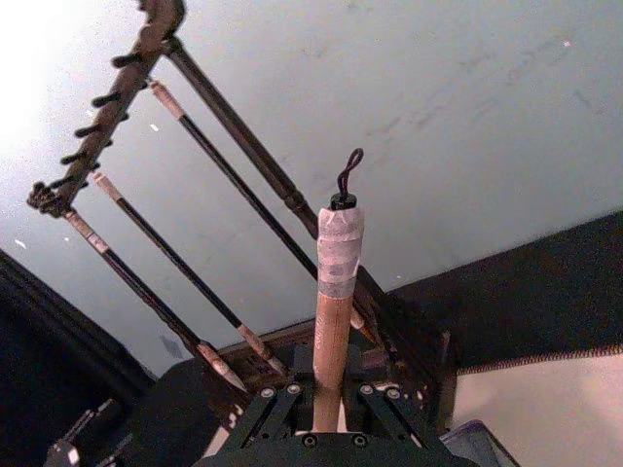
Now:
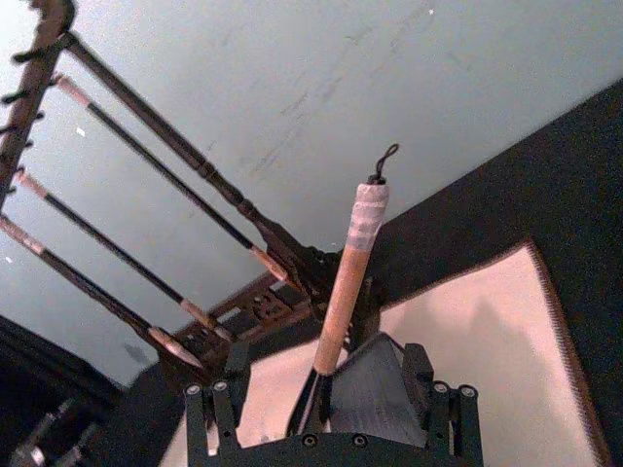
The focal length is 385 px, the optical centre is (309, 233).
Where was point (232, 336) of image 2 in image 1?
[285, 368]
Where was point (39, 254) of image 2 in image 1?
[101, 253]
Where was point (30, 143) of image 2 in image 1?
[110, 142]
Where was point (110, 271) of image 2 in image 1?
[160, 266]
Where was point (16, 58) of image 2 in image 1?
[114, 62]
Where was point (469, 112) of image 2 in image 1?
[589, 161]
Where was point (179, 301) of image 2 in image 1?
[236, 324]
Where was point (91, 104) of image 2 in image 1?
[183, 116]
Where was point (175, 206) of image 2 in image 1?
[236, 214]
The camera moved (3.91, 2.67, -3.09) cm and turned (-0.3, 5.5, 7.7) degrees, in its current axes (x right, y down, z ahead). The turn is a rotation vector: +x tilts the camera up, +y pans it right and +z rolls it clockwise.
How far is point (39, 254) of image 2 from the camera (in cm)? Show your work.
Match in image 1: (101, 253)
Lens distortion: small
Corrected for the turn = (101, 253) rotated by (0.3, -5.5, -7.7) degrees = (56, 284)
Disparity in y = 284 - 254 = 30 px
Pixels from centre = 284 - 233 = 51 px
Depth = (focal length * move down - pixels from centre * move ahead) / disparity = (385 * 2.67 - 51 * (-3.09)) / 30 = (1027.95 - (-157.59)) / 30 = 1185.54 / 30 = 39.5 cm
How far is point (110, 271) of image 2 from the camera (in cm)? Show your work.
Match in image 1: (160, 266)
Lens distortion: small
Corrected for the turn = (160, 266) rotated by (0.3, -5.5, -7.7) degrees = (122, 288)
Disparity in y = 288 - 271 = 17 px
Pixels from centre = 288 - 233 = 55 px
Depth = (focal length * move down - pixels from centre * move ahead) / disparity = (385 * 2.67 - 55 * (-3.09)) / 17 = (1027.95 - (-169.95)) / 17 = 1197.9 / 17 = 70.5 cm
